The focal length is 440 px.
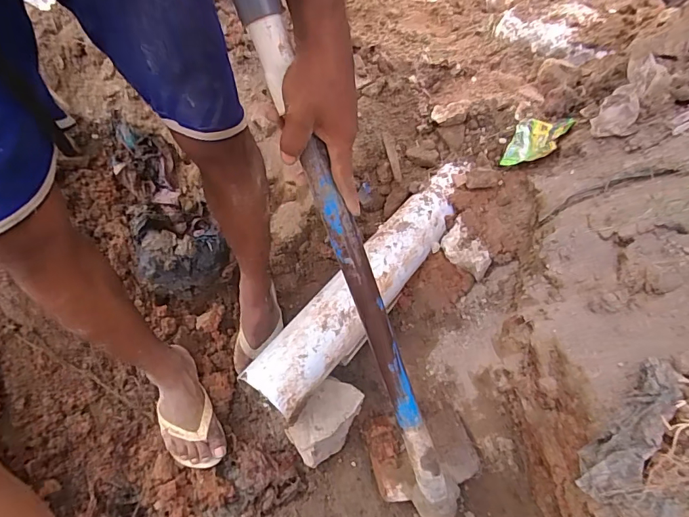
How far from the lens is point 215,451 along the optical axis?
2.699 feet

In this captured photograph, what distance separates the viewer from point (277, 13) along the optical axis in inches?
14.95

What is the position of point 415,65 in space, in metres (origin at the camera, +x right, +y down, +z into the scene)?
(0.174, -0.472, 1.085)

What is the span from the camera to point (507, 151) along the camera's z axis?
0.964m

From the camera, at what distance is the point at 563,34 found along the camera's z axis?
1.021 metres

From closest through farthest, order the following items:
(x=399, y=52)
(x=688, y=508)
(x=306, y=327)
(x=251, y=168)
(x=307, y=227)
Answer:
(x=688, y=508), (x=251, y=168), (x=306, y=327), (x=307, y=227), (x=399, y=52)

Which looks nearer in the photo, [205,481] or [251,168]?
[251,168]

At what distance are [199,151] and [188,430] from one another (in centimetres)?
50.9

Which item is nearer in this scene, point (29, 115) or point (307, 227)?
point (29, 115)

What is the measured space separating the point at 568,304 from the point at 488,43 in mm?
716

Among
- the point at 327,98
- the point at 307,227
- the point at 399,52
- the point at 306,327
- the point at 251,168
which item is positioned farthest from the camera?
the point at 399,52

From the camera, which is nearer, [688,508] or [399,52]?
[688,508]

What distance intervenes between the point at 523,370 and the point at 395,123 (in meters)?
0.608

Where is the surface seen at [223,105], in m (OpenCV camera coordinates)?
(-0.155, -0.195, 0.568)

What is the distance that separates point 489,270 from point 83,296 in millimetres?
717

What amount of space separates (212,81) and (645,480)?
2.205 feet

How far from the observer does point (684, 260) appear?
583mm

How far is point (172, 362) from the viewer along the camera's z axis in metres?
0.788

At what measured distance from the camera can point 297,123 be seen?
1.273ft

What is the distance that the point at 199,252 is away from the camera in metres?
0.922

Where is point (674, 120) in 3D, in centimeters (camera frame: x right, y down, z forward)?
(52.5, -22.0, 70.7)

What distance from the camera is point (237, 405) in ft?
2.889

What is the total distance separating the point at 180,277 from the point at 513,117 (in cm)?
79.7
